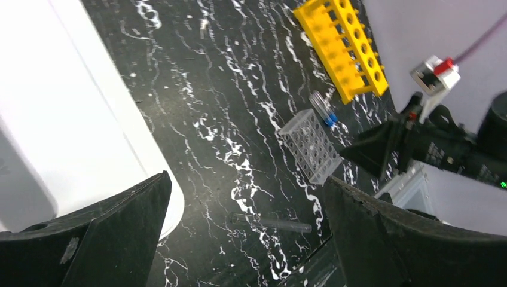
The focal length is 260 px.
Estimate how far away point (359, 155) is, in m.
0.395
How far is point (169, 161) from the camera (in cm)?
39.5
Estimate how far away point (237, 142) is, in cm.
45.7
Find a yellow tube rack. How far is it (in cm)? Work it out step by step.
Location: (321, 28)
Endpoints: (321, 61), (365, 36)
Size in the image = sqrt((365 - 321)^2 + (61 - 36)^2) = 51 px
True size ≈ 9.9 cm
Distance = focal length * true size / size in the image = 260 * 9.9 / 51 = 50.5 cm
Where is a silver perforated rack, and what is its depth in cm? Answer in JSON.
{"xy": [308, 144], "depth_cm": 53.7}
